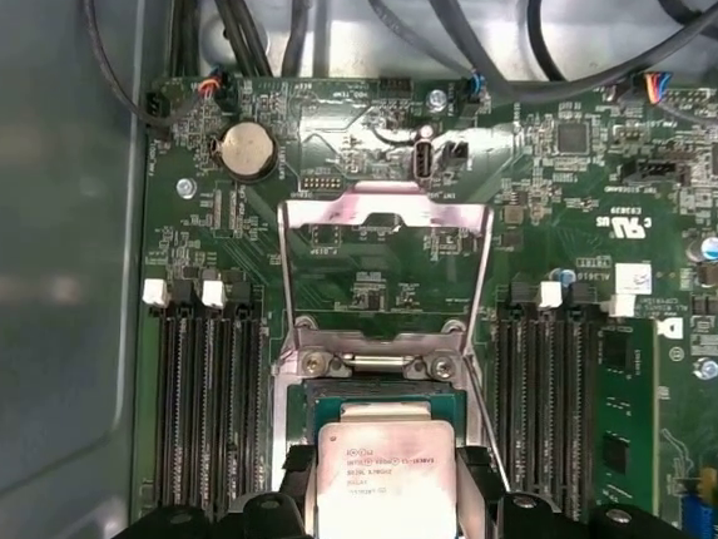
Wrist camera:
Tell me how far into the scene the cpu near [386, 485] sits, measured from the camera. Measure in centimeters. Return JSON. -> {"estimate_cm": 15}
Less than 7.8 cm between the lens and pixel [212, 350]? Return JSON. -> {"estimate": false}
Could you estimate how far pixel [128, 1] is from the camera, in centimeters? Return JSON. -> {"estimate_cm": 18}
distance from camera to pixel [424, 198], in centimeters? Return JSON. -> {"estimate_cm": 14}
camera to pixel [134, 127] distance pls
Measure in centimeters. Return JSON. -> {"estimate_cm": 18}
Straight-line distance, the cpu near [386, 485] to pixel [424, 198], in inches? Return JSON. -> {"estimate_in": 3}
